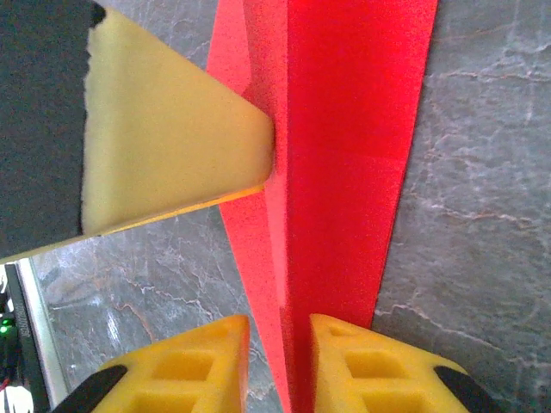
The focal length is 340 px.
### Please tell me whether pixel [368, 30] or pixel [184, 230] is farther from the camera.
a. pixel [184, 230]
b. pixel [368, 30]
a. pixel [184, 230]

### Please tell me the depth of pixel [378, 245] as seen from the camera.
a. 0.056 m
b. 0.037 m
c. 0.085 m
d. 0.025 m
c. 0.085 m

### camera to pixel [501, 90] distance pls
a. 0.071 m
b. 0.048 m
a. 0.071 m

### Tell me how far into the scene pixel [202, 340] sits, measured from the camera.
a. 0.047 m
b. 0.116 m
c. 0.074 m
c. 0.074 m

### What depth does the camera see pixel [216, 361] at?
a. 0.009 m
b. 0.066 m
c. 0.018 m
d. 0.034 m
b. 0.066 m

